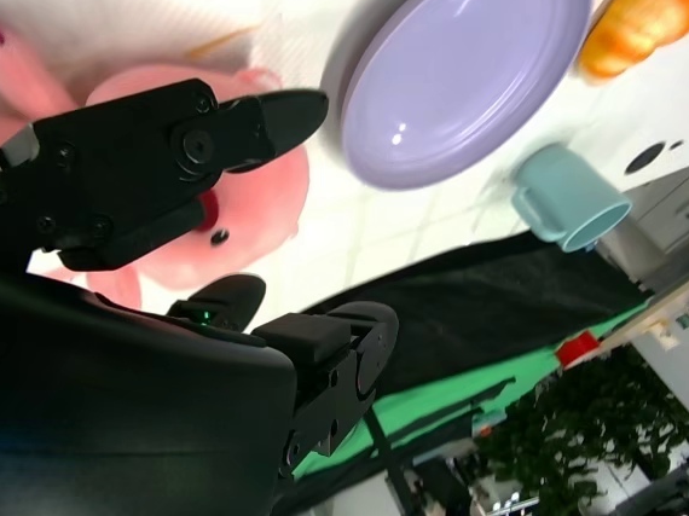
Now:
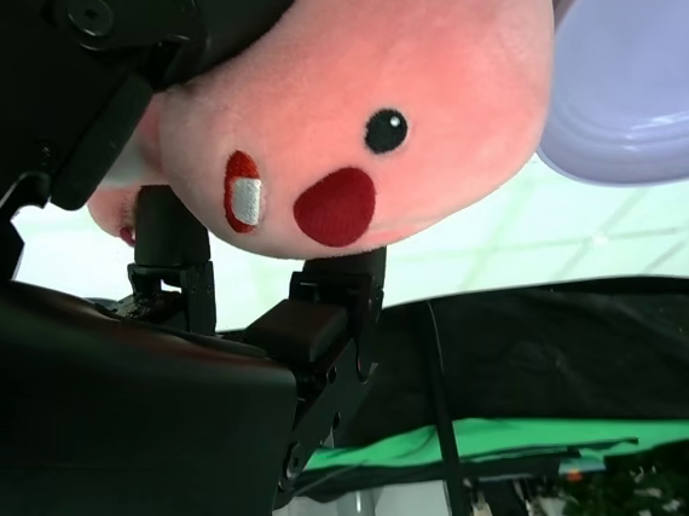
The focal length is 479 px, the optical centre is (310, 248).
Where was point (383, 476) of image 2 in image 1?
[327, 480]
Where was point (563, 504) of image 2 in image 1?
[495, 473]
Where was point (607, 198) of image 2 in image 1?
[420, 196]
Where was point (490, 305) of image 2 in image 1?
[376, 301]
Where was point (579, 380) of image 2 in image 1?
[457, 340]
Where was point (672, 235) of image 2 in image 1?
[472, 211]
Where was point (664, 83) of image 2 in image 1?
[420, 124]
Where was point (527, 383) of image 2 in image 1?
[420, 355]
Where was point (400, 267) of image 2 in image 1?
[296, 279]
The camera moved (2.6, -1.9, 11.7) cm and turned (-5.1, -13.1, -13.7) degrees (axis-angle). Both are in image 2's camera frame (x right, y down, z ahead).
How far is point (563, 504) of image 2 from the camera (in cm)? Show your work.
Same point in image 1: (495, 473)
Lens distortion: small
Corrected for the turn = (495, 473) rotated by (5.1, 13.1, 13.7) degrees = (562, 497)
Shift in y = 497 − 504 = -7 px, too small to triangulate
Estimated depth ≈ 386.9 cm
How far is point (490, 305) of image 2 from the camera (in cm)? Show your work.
Same point in image 1: (376, 301)
Lens distortion: small
Corrected for the turn = (376, 301) rotated by (5.1, 13.1, 13.7) degrees = (481, 288)
Shift in y = 288 − 305 = -17 px
Pixels from centre = 288 − 248 = 40 px
Depth = (focal length × move down − pixels from centre × move ahead) ÷ shift = (479 × (-1.9) − 40 × 11.7) ÷ (-17) = (-910.1 − 468) ÷ (-17) = -1378.1 ÷ (-17) = 81.1 cm
